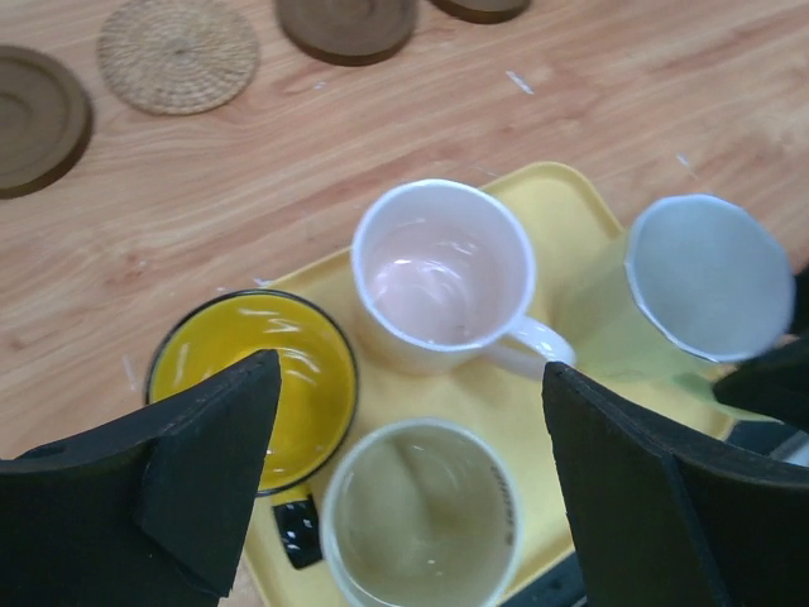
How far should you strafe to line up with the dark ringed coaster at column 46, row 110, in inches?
left 9.5 inches
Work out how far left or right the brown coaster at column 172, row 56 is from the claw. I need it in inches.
left 6.9 inches
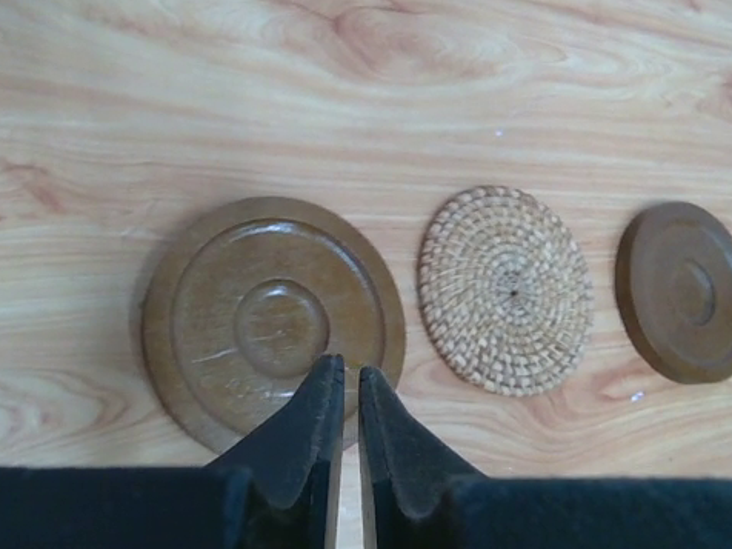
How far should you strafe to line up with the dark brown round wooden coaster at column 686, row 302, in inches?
right 7.7 inches
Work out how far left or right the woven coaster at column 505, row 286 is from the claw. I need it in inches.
right 2.9 inches
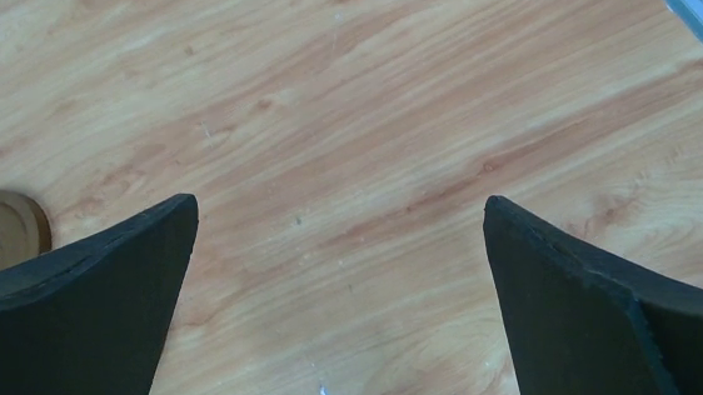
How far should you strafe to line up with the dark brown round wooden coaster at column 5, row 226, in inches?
left 9.9 inches
